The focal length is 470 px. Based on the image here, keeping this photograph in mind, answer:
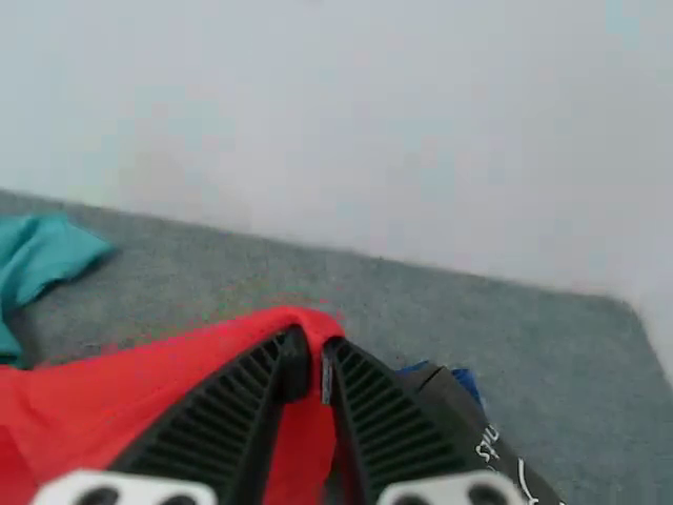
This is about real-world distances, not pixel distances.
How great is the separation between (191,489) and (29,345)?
1.419 ft

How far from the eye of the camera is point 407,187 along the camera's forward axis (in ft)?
1.708

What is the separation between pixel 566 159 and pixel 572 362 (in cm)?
22.9

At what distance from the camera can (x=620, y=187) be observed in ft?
1.694

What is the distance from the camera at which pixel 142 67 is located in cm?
42.7

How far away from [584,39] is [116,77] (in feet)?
1.357

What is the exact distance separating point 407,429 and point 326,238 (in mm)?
492

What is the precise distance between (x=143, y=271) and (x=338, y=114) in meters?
0.258

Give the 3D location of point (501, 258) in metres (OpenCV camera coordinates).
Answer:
(0.196, 0.007, 0.600)

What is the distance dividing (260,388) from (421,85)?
38.8 cm

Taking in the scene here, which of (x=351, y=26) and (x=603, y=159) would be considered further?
(x=603, y=159)

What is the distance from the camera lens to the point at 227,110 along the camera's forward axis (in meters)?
0.456

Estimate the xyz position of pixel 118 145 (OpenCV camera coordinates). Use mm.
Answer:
(-233, -110, 486)

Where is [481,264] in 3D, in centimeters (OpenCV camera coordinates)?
(17.3, 1.5, 60.8)

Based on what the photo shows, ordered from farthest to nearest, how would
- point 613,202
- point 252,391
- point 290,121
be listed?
point 613,202 > point 290,121 > point 252,391

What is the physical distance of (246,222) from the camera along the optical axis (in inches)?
22.09

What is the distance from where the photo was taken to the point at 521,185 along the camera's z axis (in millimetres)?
516

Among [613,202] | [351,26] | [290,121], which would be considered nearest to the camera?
[351,26]

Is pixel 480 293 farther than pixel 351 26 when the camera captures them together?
Yes

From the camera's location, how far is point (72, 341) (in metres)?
0.428

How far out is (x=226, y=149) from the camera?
1.604 feet

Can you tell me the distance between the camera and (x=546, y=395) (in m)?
0.502

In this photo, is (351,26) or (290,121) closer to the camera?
(351,26)
